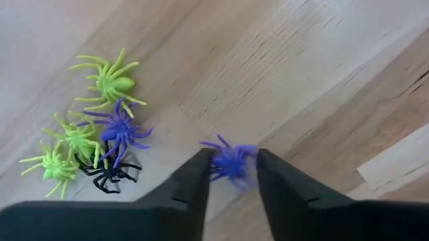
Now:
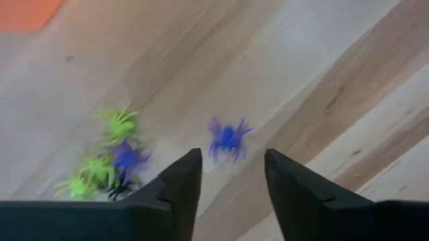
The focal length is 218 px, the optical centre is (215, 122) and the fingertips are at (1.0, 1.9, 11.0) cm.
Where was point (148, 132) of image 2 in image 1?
[150, 96]
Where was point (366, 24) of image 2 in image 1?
out of view
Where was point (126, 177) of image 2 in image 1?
[118, 156]
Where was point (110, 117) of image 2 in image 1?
[99, 68]
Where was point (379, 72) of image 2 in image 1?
out of view
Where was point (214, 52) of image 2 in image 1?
out of view
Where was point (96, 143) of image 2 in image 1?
[78, 106]
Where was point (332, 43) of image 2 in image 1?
out of view
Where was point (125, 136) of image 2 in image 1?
[118, 98]
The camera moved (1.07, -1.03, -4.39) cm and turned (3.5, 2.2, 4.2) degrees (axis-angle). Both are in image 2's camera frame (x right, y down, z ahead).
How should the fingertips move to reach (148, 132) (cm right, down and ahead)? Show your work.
Match in image 1: (150, 96)
Lens distortion: small
Corrected for the turn = (150, 96) rotated by (-3.5, -2.2, -4.2) degrees = (140, 114)
Disparity in y = 114 - 132 = -18 px
Pixels from centre = 114 - 122 = -8 px
Depth = (focal length * move down - pixels from centre * move ahead) / disparity = (218 * (-1.03) - (-8) * (-4.39)) / (-18) = (-224.54 - 35.12) / (-18) = -259.66 / (-18) = 14.4 cm
Right of the camera = (x - centre x) * depth / focal length = (148 - 215) * 14.4 / 218 = -4.4 cm
Down from the camera = (y - centre y) * depth / focal length = (132 - 122) * 14.4 / 218 = 0.7 cm
From the fingertips = (right, down, depth) - fingertips = (-4.4, 0.7, 14.4) - (1.0, 1.9, 11.0) = (-5.4, -1.2, 3.4) cm
Between the fingers? no
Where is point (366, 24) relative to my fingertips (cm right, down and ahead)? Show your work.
Match in image 1: out of view, so can't triangulate
Depth: about 13.2 cm
Right of the camera = (x - centre x) * depth / focal length = (366 - 215) * 13.2 / 218 = 9.1 cm
Down from the camera = (y - centre y) * depth / focal length = (24 - 122) * 13.2 / 218 = -5.9 cm
From the fingertips = (right, down, depth) - fingertips = (9.1, -5.9, 13.2) - (1.0, 1.9, 11.0) = (8.1, -7.8, 2.2) cm
Between the fingers? no
